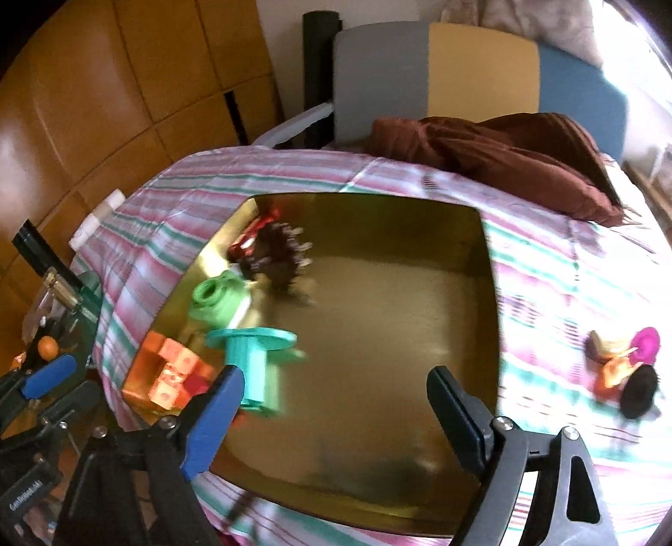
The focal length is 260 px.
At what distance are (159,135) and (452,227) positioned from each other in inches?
42.18

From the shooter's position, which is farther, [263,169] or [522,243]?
[263,169]

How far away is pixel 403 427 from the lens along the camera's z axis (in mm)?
165

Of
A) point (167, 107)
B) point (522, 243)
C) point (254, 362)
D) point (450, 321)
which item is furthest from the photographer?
point (167, 107)

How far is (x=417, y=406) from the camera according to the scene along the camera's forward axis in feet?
0.570

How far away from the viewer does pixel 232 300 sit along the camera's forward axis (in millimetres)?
217

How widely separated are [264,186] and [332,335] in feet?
1.050

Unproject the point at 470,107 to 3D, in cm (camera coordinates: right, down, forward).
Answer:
(43.5, -55.6, 65.9)

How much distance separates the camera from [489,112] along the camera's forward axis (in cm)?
63.4

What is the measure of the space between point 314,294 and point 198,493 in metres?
0.221

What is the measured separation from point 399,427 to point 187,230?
1.391 feet

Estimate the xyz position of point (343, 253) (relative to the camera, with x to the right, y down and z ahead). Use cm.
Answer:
(0.8, -2.2, 29.2)

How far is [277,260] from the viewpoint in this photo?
0.773 ft

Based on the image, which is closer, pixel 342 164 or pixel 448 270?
pixel 448 270

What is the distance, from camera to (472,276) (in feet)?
0.785

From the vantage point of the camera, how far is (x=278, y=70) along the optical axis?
111.5 centimetres

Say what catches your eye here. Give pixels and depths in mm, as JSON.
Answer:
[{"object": "gold tray", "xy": [486, 321], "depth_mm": 177}]

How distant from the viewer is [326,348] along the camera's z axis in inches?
8.63
